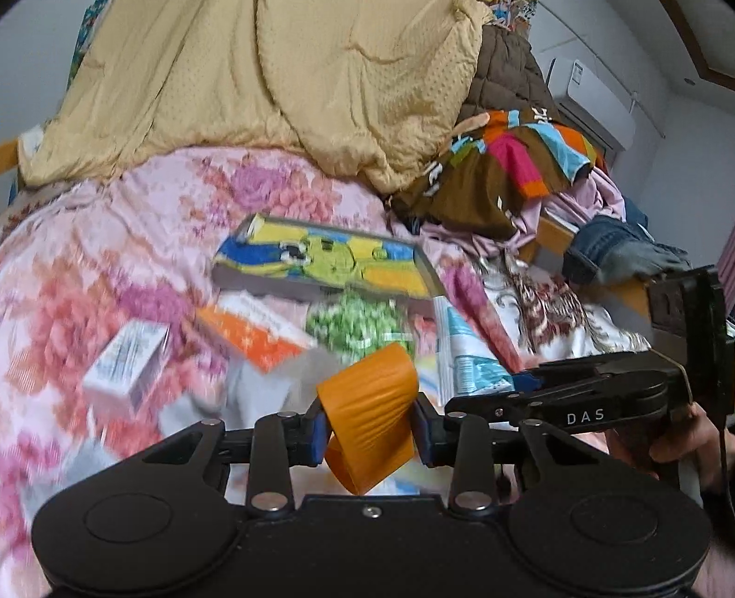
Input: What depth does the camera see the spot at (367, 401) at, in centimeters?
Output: 12.7 cm
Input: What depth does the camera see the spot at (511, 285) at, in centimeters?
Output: 59.8 cm
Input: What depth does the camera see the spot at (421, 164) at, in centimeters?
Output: 86.4 cm
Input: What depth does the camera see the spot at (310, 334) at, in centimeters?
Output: 41.8 cm
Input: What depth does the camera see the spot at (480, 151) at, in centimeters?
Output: 73.4 cm
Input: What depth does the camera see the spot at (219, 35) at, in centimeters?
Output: 71.5 cm
